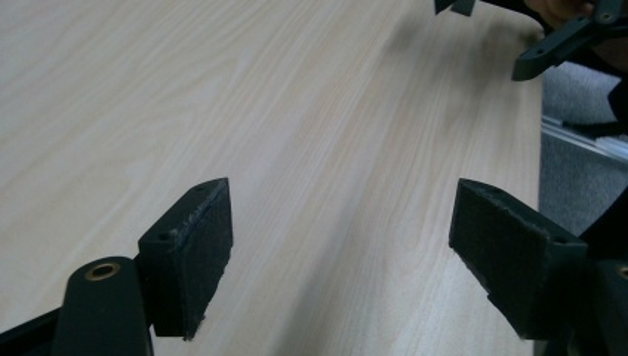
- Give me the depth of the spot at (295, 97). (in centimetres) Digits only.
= 23.7
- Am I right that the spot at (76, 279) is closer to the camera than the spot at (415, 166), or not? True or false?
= True
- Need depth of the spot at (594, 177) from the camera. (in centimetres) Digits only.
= 100.0
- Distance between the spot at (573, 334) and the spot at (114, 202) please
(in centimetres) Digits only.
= 20.3
